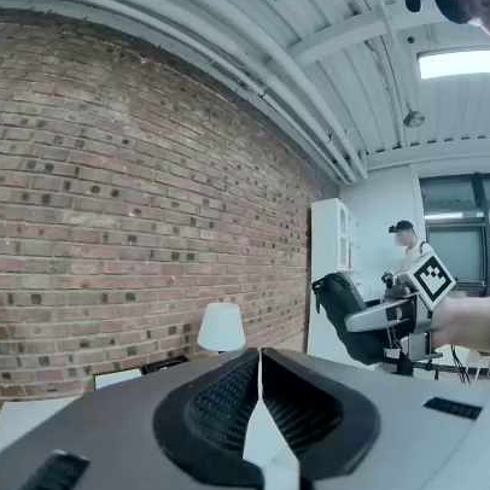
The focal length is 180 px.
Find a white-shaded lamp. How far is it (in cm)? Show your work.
Location: (221, 333)
Endpoints: (200, 327), (241, 327)
Apparent span = 241 - 200 = 41 px
Real span ≈ 18.1 cm
Depth = focal length * real span / apparent span = 180 * 18.1 / 41 = 79.5 cm
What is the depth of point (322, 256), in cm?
159.7
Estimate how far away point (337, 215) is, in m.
1.553
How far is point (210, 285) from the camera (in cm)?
95.8
